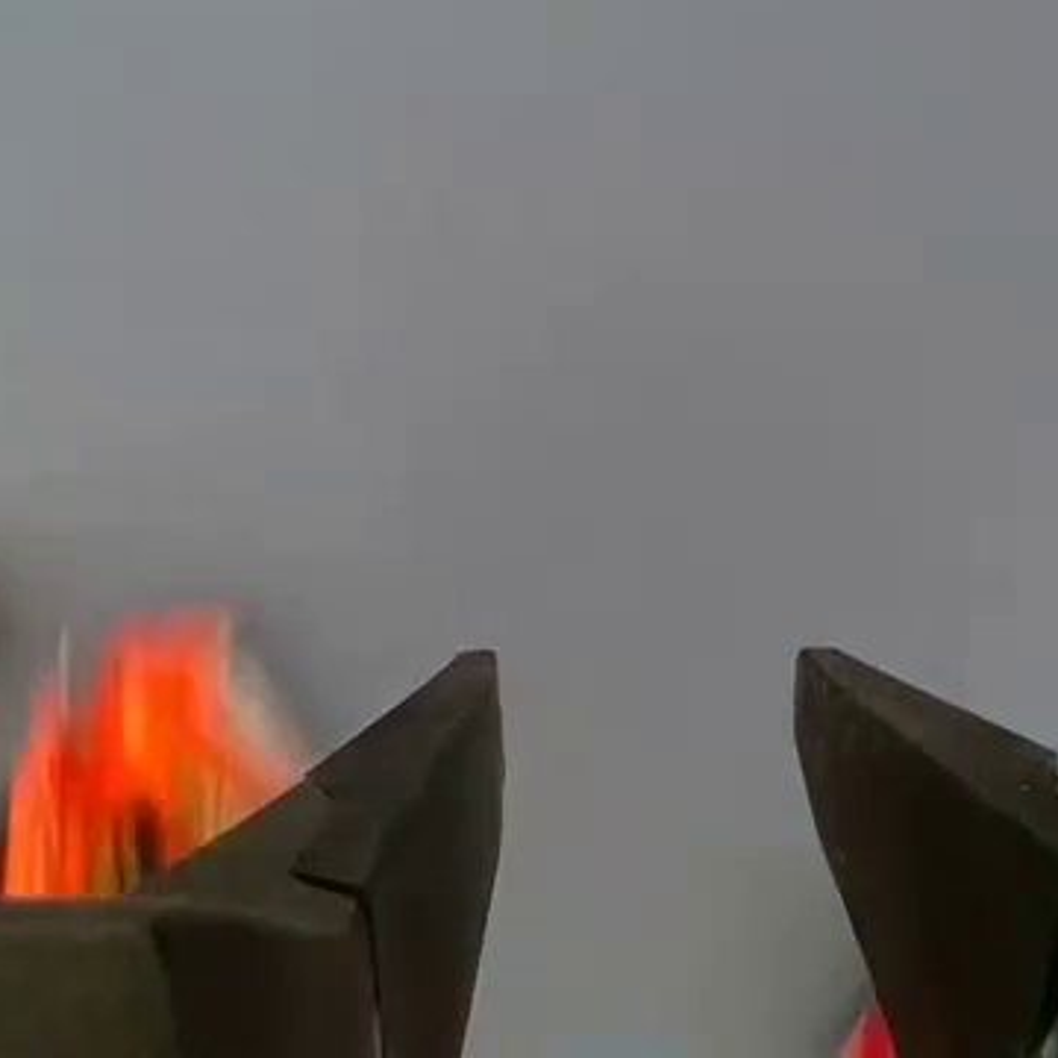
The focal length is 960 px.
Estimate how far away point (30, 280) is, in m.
0.157
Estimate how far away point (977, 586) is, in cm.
17.5
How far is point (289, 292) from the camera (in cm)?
15.9
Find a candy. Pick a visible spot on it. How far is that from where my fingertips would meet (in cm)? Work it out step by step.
Where the fingertips would meet: pixel (642, 706), depth ≈ 11.0 cm
Candy: pixel (121, 762), depth ≈ 15.6 cm
Forward = object depth - fingertip depth = 15.6 - 11.0 = 4.6 cm
Right of the fingertips ≈ -8.1 cm
Down from the fingertips ≈ 1.8 cm
Total distance = √(forward² + right² + down²) = √(4.6² + (-8.1)² + 1.8²) = 9.5 cm
